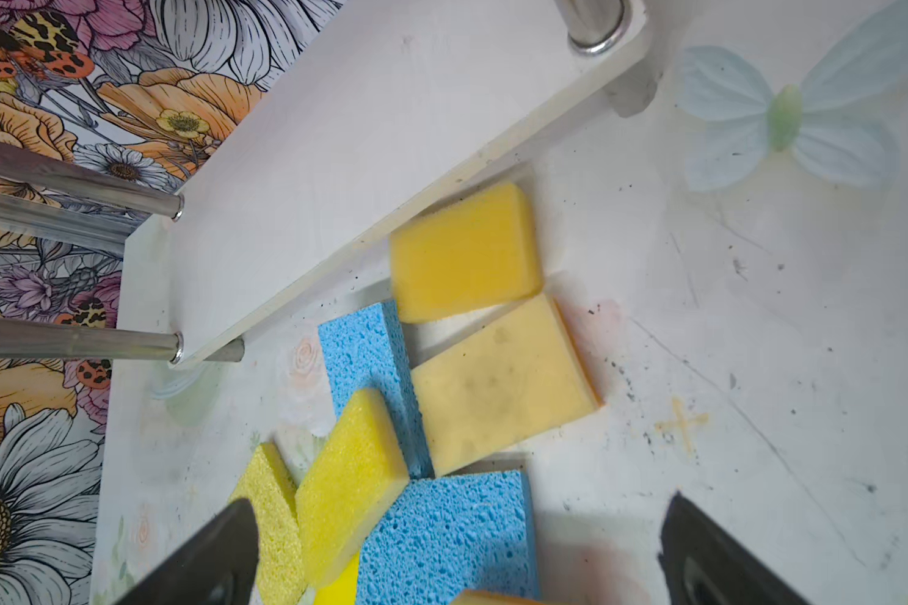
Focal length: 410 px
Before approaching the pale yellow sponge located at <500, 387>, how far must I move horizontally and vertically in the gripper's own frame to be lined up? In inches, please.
Move the gripper 0.9 in to the right and 3.3 in down.
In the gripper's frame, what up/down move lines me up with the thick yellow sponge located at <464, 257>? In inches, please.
It's 1.0 in down.
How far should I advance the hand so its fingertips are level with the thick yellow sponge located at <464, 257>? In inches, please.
Roughly 7.8 in ahead of the tips.
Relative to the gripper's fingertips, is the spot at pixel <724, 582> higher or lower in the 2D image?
In the 2D image, the spot at pixel <724, 582> appears lower than the gripper's fingertips.
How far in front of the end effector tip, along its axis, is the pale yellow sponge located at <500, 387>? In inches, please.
5.5 in or so.
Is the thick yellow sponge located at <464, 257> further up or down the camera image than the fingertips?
In the camera image, the thick yellow sponge located at <464, 257> appears further up.
